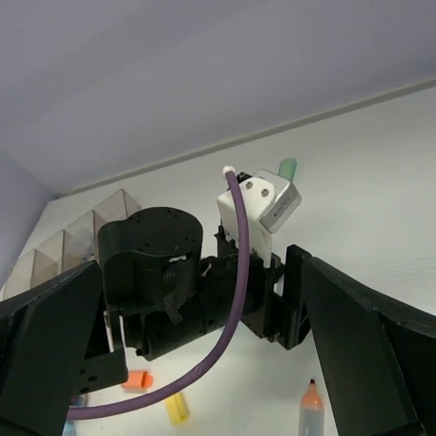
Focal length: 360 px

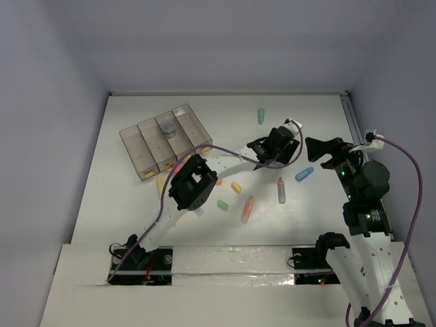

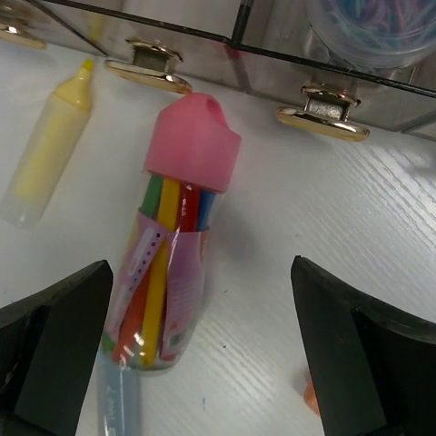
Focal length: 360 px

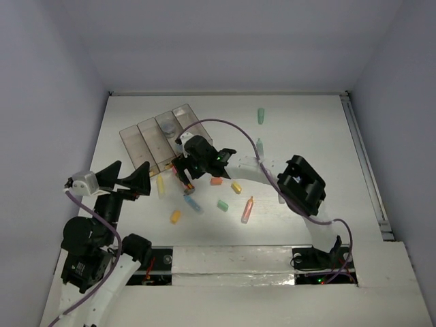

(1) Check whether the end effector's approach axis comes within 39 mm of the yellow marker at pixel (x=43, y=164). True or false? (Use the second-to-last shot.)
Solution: False.
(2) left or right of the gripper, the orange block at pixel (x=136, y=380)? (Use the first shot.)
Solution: left
